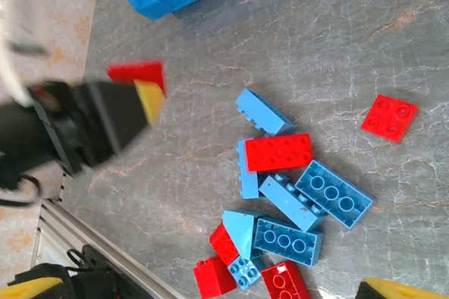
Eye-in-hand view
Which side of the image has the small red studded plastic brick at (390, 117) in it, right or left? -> right
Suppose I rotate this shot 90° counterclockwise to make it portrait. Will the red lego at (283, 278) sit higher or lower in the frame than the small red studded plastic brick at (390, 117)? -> lower
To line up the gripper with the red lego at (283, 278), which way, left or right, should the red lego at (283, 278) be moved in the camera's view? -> left
